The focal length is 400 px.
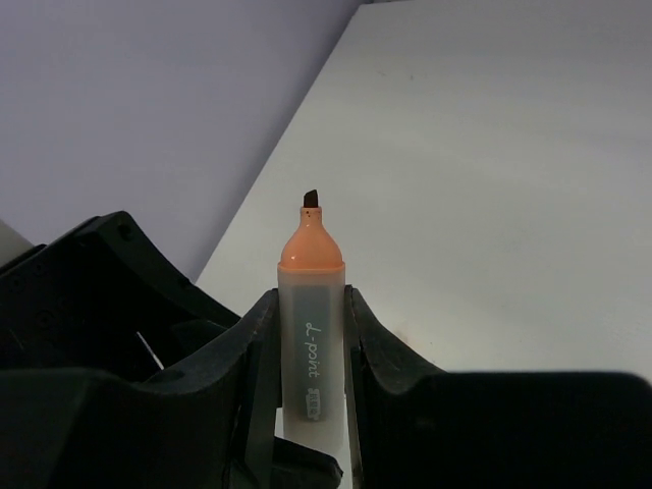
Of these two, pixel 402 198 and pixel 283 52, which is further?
pixel 283 52

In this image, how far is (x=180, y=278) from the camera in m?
0.168

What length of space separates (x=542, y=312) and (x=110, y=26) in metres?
0.539

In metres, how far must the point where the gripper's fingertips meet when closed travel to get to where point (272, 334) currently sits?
0.036

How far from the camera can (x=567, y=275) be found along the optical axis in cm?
33.2

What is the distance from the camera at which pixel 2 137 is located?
1.393 feet

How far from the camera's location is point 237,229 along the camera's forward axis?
599mm

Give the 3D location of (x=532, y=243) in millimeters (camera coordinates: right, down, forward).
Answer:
(183, -3, 358)

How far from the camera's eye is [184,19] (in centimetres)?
50.2

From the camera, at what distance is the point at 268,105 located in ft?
2.038

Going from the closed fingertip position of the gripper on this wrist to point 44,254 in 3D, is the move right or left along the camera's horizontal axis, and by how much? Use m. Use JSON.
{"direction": "left", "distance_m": 0.094}

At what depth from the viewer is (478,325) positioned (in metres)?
0.356

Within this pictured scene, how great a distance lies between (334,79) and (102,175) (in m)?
0.354

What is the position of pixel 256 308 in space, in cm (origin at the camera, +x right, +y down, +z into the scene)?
(-2.2, 1.9, 12.4)

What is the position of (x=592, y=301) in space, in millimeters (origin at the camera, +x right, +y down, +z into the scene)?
(209, 42, 315)

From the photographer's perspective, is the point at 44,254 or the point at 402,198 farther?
the point at 402,198

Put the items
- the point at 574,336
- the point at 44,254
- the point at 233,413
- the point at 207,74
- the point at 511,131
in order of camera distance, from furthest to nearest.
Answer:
the point at 207,74 → the point at 511,131 → the point at 574,336 → the point at 44,254 → the point at 233,413

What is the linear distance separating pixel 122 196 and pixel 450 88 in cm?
43.7

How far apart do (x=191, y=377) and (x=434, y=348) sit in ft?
1.076

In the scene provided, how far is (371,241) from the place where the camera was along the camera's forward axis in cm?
45.7

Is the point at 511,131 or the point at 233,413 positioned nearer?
the point at 233,413

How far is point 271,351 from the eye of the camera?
11.2 centimetres

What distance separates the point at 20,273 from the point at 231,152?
50.2 cm

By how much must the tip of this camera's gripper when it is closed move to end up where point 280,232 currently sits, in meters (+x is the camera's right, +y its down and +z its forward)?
(-0.059, -0.039, 0.396)

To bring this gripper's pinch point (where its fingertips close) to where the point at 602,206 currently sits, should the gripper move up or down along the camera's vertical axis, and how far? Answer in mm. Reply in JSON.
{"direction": "up", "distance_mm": 54}

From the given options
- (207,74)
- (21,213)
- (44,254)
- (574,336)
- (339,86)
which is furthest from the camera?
(339,86)

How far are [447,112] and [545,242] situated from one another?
0.200 metres
